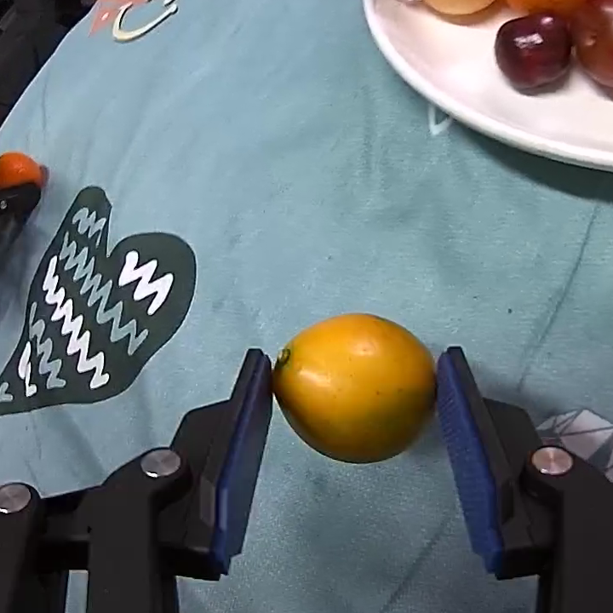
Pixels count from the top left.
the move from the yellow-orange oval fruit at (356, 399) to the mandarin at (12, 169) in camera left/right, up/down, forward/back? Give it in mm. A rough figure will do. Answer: 241 mm left, then 81 mm up, then 194 mm forward
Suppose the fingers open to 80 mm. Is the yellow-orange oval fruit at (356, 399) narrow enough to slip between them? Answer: yes
